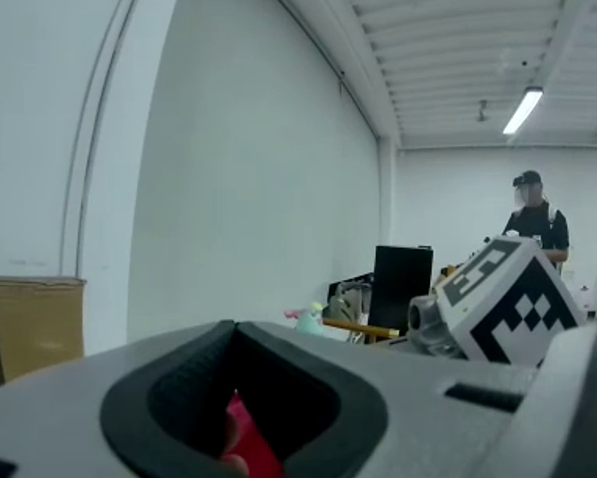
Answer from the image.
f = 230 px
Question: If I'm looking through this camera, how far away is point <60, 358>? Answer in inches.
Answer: About 9.9 in

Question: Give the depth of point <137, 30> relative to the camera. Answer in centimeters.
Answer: About 30.0 cm

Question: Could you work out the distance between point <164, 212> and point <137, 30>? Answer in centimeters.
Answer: About 51.1 cm

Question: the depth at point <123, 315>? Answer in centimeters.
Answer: About 37.2 cm

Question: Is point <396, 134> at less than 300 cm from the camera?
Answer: No

